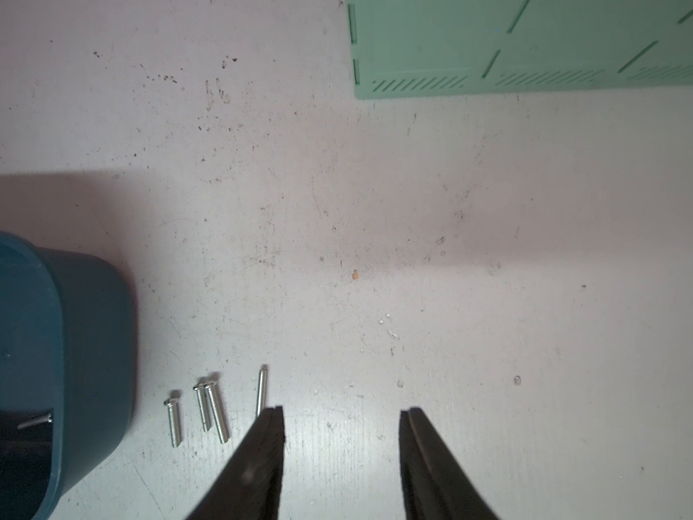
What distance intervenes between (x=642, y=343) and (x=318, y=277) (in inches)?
8.75

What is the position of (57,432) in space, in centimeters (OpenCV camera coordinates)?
(-15.3, 8.6, 15.5)

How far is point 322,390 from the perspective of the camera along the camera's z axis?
0.21 metres

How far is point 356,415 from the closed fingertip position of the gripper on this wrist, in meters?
0.12

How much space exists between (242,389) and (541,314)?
218 millimetres

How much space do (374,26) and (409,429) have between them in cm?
17.1

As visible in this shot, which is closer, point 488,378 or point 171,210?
point 488,378

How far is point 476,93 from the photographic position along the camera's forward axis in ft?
0.67

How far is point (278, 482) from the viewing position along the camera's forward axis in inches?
3.54

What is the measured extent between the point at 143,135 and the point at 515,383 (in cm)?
32.6

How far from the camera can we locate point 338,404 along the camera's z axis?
0.685 ft

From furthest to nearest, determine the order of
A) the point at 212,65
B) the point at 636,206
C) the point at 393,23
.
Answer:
the point at 212,65 > the point at 636,206 > the point at 393,23

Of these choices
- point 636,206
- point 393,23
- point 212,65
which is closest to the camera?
point 393,23

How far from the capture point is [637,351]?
19.3 centimetres

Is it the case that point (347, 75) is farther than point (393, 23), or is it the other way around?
point (347, 75)

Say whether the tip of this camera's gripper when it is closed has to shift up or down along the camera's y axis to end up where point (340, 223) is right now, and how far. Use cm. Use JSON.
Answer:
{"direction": "up", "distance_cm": 7.5}

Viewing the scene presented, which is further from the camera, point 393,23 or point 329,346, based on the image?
point 329,346

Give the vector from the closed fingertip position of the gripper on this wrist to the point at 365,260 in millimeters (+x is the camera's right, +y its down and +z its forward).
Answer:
(13, -50, 115)

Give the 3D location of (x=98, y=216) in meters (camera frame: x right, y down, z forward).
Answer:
(-0.195, -0.032, 0.230)

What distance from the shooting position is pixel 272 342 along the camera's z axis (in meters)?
0.21

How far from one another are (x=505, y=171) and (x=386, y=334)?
0.14 m

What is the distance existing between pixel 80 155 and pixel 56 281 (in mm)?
127

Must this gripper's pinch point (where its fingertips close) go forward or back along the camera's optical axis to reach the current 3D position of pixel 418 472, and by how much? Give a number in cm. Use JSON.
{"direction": "back", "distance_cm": 1.7}

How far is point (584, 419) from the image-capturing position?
0.19 metres

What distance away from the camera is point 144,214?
227 mm

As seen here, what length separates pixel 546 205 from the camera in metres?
0.20

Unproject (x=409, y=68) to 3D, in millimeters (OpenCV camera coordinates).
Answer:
(39, -110, 179)
